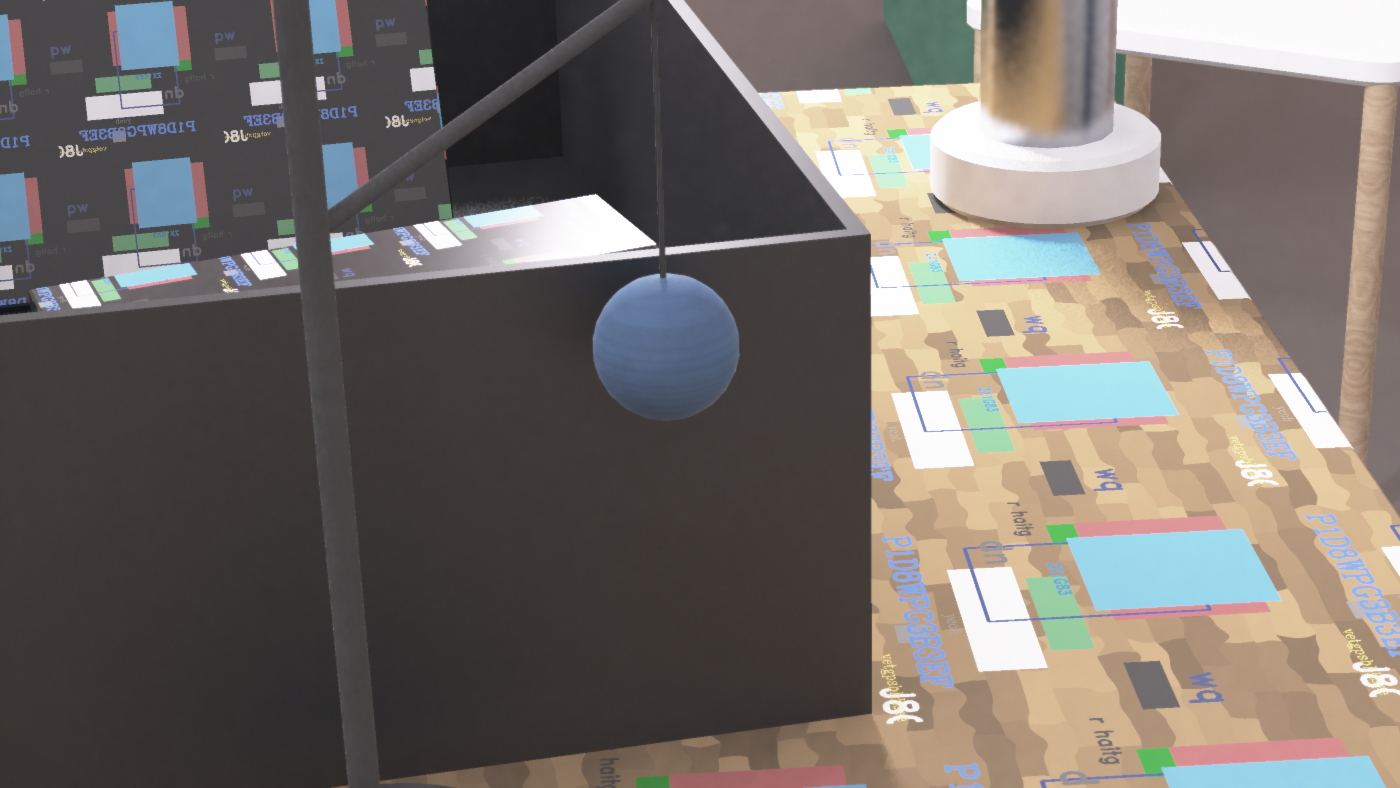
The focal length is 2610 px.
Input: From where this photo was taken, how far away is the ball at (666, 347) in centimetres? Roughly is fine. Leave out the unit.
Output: 74
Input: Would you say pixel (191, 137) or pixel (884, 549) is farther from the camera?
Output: pixel (191, 137)
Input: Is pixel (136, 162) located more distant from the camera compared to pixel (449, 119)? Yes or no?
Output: No
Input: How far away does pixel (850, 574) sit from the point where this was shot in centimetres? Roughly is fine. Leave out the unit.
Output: 84
